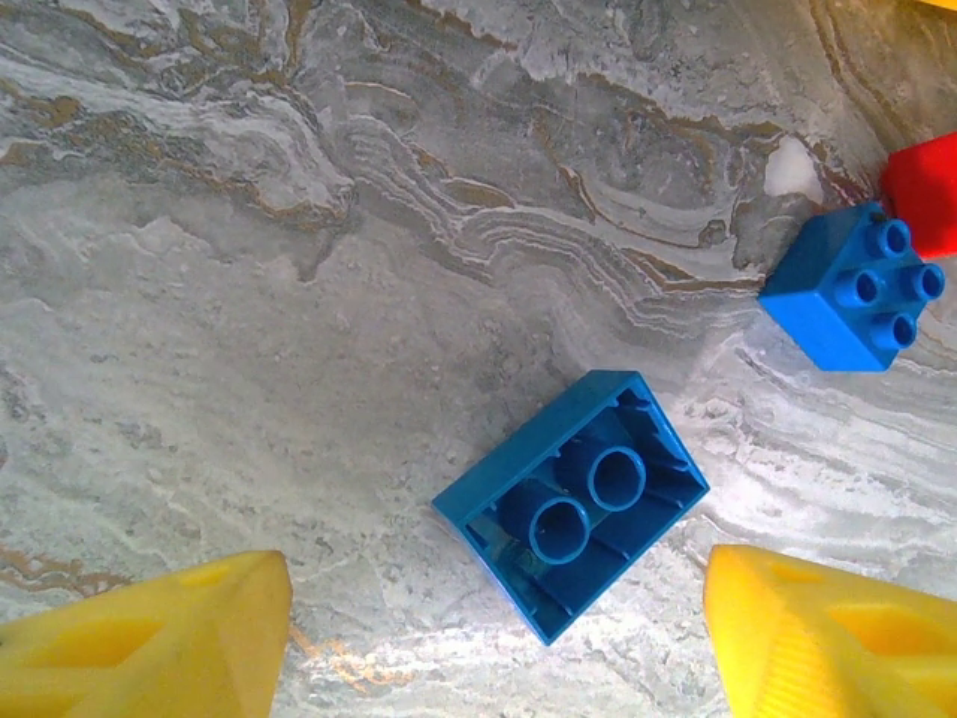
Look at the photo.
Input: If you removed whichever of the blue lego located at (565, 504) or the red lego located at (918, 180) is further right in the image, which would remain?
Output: the blue lego
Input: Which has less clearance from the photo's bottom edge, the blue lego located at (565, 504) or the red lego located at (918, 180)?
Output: the blue lego
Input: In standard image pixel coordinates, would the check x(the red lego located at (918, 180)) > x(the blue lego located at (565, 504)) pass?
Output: yes
